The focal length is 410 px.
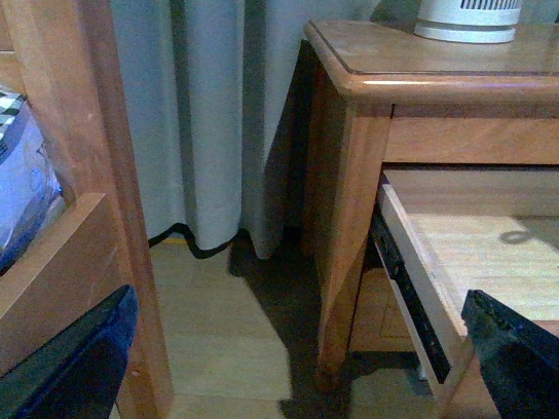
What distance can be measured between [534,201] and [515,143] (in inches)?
2.58

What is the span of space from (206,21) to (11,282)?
0.544m

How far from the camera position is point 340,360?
0.591 metres

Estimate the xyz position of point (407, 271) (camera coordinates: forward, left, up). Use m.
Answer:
(0.360, -0.111, -0.054)

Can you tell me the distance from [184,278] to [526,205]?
0.645 m

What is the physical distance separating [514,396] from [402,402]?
0.623 metres

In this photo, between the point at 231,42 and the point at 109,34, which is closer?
the point at 109,34

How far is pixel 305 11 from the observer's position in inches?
26.34

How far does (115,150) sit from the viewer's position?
0.380 m

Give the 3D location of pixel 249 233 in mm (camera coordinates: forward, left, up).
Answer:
(1013, 76, -60)

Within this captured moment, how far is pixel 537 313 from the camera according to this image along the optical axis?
322mm

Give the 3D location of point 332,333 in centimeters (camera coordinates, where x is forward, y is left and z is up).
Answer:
(55.7, -7.1, -16.8)

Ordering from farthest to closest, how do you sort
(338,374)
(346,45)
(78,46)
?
1. (338,374)
2. (346,45)
3. (78,46)

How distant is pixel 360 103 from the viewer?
38.5 cm

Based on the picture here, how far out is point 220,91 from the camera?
2.411 feet

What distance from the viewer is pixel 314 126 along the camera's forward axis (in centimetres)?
75.4

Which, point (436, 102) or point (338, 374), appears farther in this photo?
point (338, 374)

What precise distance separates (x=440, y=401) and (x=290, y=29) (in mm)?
578

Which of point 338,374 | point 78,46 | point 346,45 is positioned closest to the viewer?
point 78,46

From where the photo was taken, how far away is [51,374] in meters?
0.067

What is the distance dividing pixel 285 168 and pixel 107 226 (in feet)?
1.589

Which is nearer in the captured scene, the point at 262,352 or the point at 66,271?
the point at 66,271

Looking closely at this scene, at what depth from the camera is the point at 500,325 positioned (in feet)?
0.292
